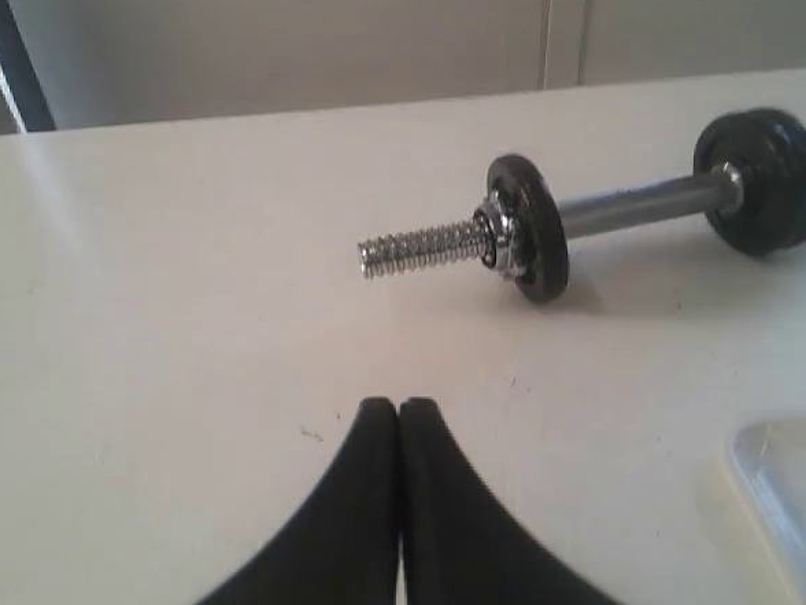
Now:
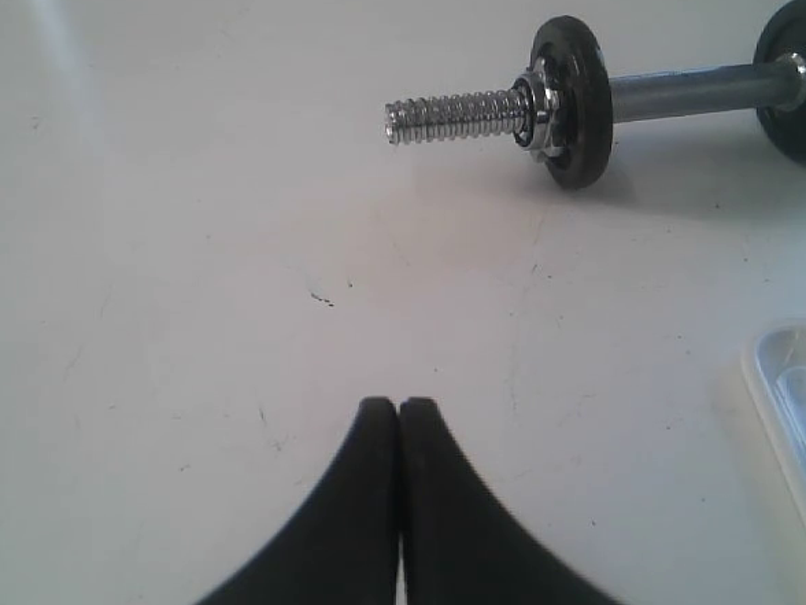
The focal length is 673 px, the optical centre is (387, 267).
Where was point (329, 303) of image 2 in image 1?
[318, 439]
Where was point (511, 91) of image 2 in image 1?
[472, 221]
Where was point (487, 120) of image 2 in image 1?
[452, 248]
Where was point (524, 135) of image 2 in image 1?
[489, 258]
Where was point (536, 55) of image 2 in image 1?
[491, 188]
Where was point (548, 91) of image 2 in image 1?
[505, 218]
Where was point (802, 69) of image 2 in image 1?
[735, 176]
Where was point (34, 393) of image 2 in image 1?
[34, 560]
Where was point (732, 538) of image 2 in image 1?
out of view
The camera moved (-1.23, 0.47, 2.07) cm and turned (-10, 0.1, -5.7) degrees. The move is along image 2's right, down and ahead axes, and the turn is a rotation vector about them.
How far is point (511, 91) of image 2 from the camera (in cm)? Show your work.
Same point in image 1: (472, 221)
Lens distortion: small
Corrected for the turn = (472, 221) rotated by (10, -0.1, 5.7) degrees = (483, 110)
Disparity in x = 483 - 511 = -28 px
Pixels from centre = 483 - 387 = 96 px
Depth = (focal length × move right - pixels from centre × move ahead) / disparity = (673 × (-1.23) - 96 × 2.07) / (-28) = (-827.79 - 198.72) / (-28) = -1026.51 / (-28) = 36.7 cm
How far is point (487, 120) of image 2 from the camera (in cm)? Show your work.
Same point in image 1: (452, 248)
Lens distortion: small
Corrected for the turn = (452, 248) rotated by (10, -0.1, 5.7) degrees = (460, 136)
Disparity in x = 460 - 487 = -27 px
Pixels from centre = 460 - 387 = 73 px
Depth = (focal length × move right - pixels from centre × move ahead) / disparity = (673 × (-1.23) - 73 × 2.07) / (-27) = (-827.79 - 151.11) / (-27) = -978.9 / (-27) = 36.3 cm
